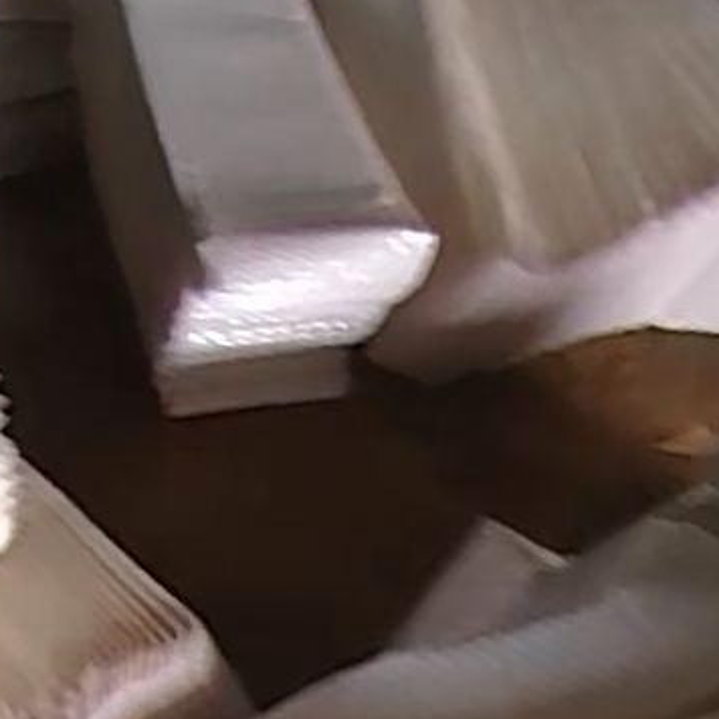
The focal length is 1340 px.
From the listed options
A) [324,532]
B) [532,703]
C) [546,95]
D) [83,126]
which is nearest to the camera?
[532,703]

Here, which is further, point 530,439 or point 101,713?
point 530,439

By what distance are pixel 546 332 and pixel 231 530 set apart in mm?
322

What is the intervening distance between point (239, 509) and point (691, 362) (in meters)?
0.429

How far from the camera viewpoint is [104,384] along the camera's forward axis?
119.3 cm

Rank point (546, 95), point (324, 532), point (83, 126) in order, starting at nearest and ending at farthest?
point (324, 532) < point (546, 95) < point (83, 126)

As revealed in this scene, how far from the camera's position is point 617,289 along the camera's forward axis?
1166 mm

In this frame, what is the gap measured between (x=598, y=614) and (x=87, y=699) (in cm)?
29.6

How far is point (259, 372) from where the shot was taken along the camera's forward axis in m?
1.215

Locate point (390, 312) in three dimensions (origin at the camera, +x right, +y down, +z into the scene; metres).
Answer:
(0.025, -0.038, 1.081)

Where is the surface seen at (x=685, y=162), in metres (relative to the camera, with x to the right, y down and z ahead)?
(0.272, -0.165, 1.143)

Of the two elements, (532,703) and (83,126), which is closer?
(532,703)

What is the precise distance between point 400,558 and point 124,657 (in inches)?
14.42

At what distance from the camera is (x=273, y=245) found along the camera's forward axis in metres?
0.997

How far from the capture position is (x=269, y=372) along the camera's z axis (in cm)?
121.7

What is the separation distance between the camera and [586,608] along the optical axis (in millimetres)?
773

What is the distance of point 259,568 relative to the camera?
111.7 cm

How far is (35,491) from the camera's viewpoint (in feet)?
2.902

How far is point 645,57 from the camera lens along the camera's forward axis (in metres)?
1.207

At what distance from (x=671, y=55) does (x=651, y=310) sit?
231 mm

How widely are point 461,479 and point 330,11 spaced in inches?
23.91

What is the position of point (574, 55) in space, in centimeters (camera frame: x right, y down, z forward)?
(19.4, -27.5, 123.1)

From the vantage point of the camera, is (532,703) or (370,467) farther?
(370,467)
